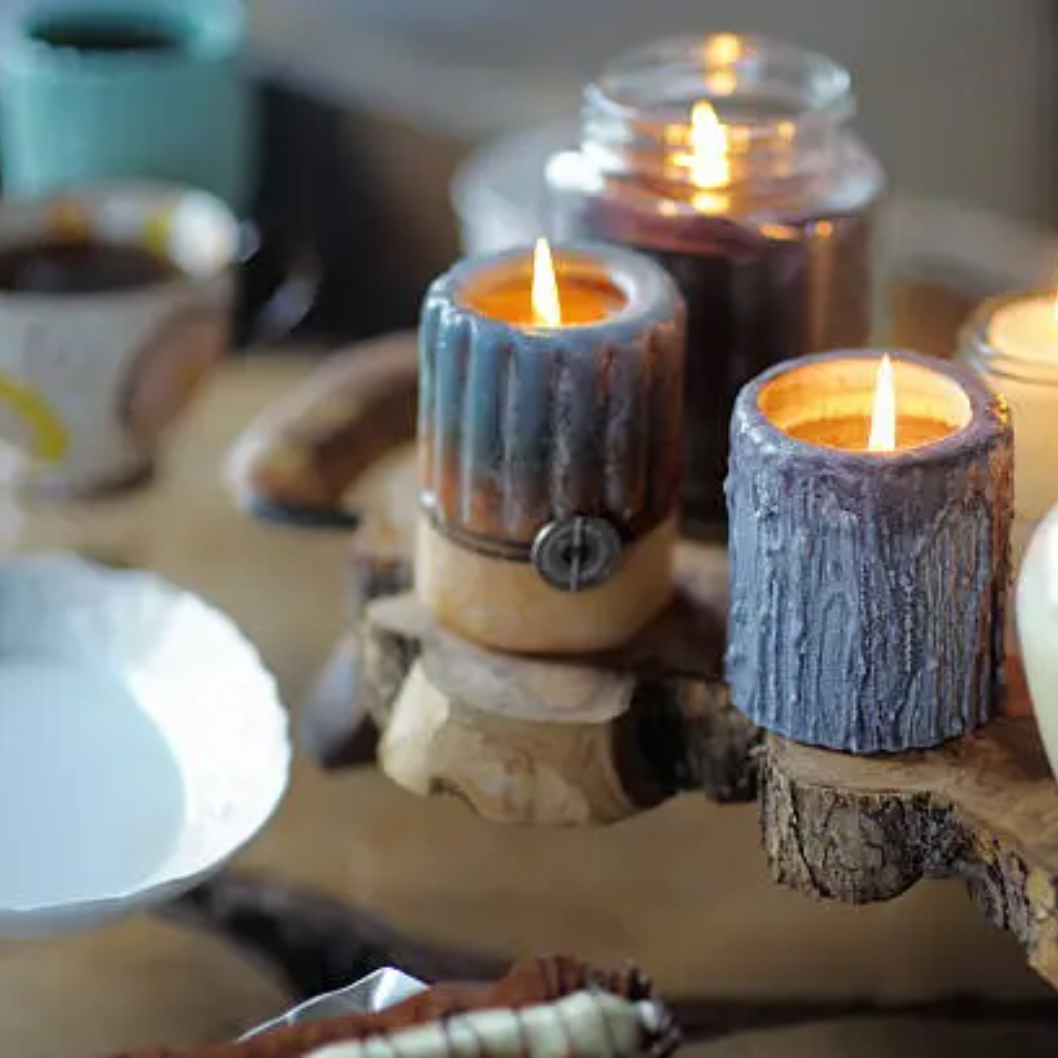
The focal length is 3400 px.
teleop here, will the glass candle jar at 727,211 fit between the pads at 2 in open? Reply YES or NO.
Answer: NO
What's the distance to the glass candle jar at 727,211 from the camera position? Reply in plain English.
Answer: The glass candle jar at 727,211 sits about 36.0 in away.
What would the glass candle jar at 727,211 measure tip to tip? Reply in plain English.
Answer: Best guess, 5.2 in.
